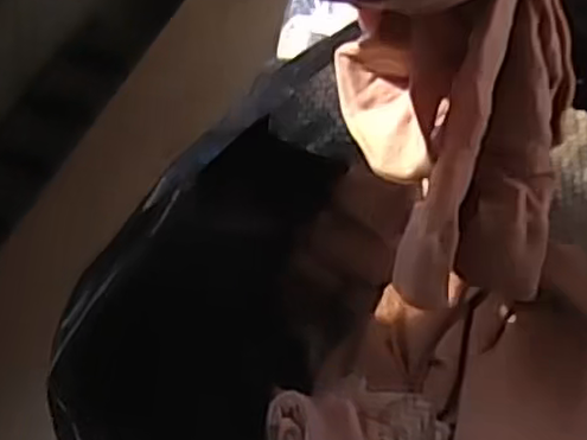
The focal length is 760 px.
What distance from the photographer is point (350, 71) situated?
0.26 m

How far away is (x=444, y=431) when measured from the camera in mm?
327

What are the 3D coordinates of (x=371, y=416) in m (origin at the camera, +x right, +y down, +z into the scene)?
(0.030, 0.079, 0.334)

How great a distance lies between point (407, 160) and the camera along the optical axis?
0.26 m

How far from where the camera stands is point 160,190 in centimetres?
25.1

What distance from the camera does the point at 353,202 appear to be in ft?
1.18

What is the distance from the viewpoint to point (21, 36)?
379mm

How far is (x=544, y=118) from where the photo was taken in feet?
0.82

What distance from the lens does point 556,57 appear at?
24.2cm

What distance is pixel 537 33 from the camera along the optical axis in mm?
236

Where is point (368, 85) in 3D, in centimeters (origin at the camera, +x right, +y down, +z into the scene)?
(2.5, -4.6, 26.3)
